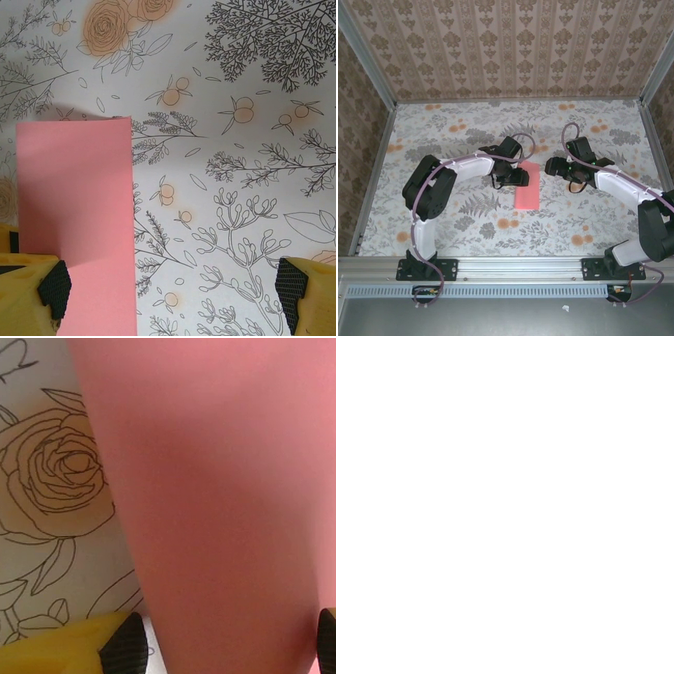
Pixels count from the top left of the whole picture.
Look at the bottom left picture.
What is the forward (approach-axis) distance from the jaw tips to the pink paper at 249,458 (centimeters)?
Looks like 0.8 cm.
